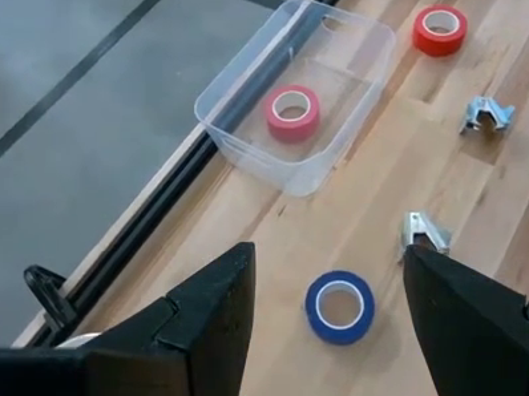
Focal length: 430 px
If the red roll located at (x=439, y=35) were pushed a little toward the left edge of the frame, would it get farther from the centre?
No.
For a person standing where the camera is and facing the same way, which hand, left or right, is nearer to the red roll?
Right.
